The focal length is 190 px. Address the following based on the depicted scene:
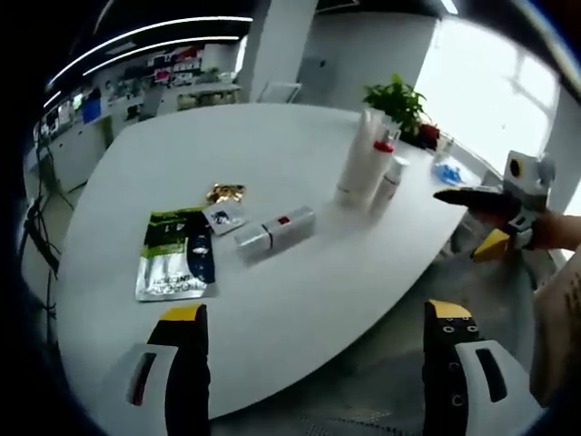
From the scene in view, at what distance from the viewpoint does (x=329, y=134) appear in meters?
0.691

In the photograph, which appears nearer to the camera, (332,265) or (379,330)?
(379,330)

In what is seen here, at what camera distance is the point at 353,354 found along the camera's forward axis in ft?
0.568

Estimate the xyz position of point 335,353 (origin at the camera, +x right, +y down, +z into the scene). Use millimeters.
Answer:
(28, 139, 171)

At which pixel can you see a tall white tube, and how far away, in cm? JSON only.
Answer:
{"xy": [357, 163], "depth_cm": 30.5}

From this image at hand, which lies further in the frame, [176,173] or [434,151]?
[434,151]

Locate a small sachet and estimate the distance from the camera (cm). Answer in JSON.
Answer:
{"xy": [224, 216], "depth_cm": 27.3}

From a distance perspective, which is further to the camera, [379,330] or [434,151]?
[434,151]

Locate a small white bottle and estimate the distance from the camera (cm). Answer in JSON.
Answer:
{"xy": [390, 179], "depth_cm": 30.4}

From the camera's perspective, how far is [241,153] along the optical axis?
1.433 ft

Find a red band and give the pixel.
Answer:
(383, 146)

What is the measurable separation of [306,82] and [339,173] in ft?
10.246

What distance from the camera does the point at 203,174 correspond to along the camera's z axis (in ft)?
1.138

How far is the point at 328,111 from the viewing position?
1130 mm

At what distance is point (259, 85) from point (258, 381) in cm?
283.1

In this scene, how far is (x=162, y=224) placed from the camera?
9.18 inches

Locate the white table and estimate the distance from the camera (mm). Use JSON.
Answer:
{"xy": [272, 309], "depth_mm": 197}

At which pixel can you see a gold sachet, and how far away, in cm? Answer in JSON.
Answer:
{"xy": [225, 192], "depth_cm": 31.9}

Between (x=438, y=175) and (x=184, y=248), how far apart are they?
87.5 centimetres

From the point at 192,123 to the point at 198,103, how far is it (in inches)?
136.79

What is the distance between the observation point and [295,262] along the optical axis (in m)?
0.250

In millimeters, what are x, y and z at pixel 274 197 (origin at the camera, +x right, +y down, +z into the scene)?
(-62, -47, 338)

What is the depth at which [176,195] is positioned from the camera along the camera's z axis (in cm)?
28.7
